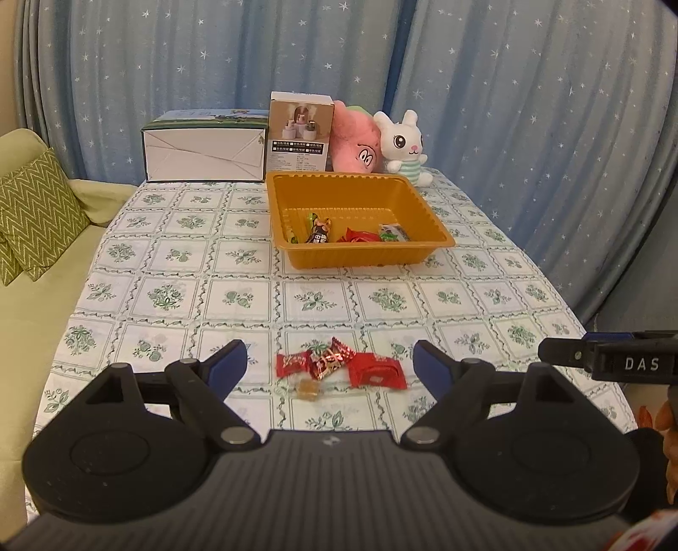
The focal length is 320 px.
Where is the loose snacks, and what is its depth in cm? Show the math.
Position in the image: (337, 364)
Edge pixels: (276, 374), (396, 360)
Apparent size = √((396 - 276)² + (374 - 360)²) = 121 px
Actual size ≈ 13.0 cm
Distance from the camera = focal length · actual size / apparent size = 320 · 13.0 / 121 = 34.4 cm
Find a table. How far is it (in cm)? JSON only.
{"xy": [178, 271], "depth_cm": 41.6}
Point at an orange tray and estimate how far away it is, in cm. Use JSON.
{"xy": [427, 212], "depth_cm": 51.7}
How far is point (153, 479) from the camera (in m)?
0.042
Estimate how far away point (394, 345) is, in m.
0.374
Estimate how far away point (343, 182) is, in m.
0.569
